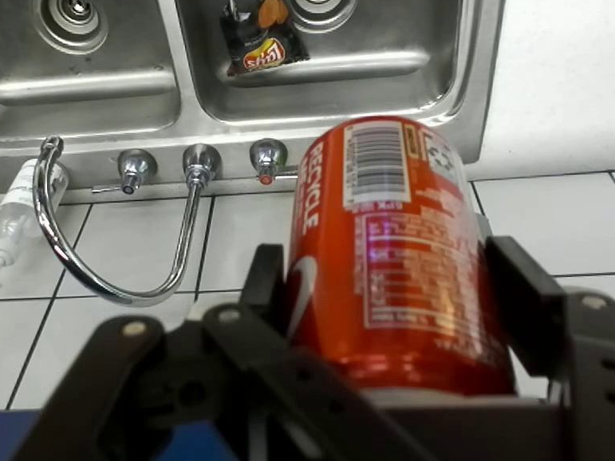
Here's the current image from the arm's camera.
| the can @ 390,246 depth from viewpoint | 0.139 metres |
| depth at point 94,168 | 0.887 metres |
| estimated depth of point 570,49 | 0.768 metres |
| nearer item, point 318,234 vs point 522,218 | point 318,234 |
